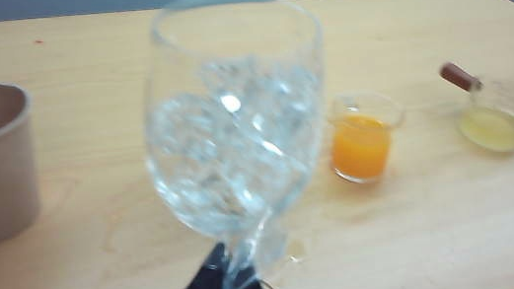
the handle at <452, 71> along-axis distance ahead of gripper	372 millimetres
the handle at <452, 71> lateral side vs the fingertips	right
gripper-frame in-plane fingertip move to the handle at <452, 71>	right 202 millimetres; down 148 millimetres
